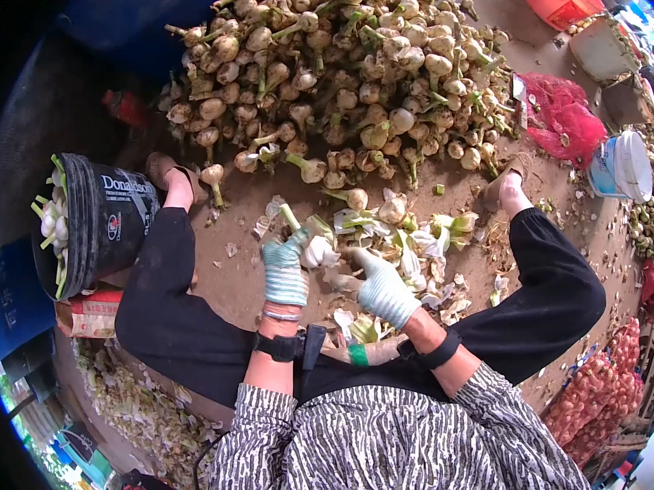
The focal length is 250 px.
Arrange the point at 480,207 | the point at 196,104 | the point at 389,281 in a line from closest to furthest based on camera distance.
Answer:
the point at 389,281
the point at 196,104
the point at 480,207

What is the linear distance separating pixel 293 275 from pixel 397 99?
44.0cm

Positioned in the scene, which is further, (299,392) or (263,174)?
(263,174)

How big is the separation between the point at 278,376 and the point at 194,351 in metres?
0.12

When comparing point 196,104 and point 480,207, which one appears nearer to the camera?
point 196,104

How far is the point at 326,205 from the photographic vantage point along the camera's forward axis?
59.2cm

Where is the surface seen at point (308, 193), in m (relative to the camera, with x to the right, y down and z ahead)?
(-0.044, -0.123, 0.588)

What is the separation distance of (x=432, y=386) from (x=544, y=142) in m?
0.78

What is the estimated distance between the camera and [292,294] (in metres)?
0.32

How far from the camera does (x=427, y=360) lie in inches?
11.71

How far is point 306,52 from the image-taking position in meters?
0.42

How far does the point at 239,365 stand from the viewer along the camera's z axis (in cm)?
31.6

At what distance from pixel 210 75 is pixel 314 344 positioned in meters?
0.59

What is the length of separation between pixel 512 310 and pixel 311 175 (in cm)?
47.5

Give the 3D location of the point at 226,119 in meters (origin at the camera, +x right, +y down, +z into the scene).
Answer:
(-0.257, -0.310, 0.534)

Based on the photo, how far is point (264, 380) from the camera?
29.2 centimetres

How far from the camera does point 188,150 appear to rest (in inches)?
22.52

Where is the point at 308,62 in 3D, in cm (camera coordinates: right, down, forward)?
(-5.4, -39.7, 44.1)

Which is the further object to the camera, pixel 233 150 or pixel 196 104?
pixel 233 150

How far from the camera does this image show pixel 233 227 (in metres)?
0.61

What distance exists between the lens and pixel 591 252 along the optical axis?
0.56m

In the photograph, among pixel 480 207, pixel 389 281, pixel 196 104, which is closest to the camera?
pixel 389 281

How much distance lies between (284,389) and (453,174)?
0.60m
